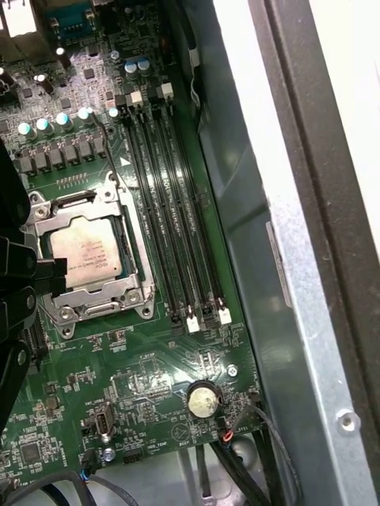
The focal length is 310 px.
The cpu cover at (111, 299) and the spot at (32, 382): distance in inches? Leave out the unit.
3.2
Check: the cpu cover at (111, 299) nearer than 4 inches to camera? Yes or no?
No.
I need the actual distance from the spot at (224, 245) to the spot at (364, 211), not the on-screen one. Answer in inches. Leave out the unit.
5.8
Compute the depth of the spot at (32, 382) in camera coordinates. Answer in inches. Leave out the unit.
8.3
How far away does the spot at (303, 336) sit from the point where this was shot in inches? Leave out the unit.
2.5
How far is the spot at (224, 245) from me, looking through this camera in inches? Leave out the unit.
8.2
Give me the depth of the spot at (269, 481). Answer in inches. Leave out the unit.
8.7
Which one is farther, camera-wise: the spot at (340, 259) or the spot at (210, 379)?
spot at (210, 379)
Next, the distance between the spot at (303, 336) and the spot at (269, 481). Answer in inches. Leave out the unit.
8.6
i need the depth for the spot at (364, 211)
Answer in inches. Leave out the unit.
2.4
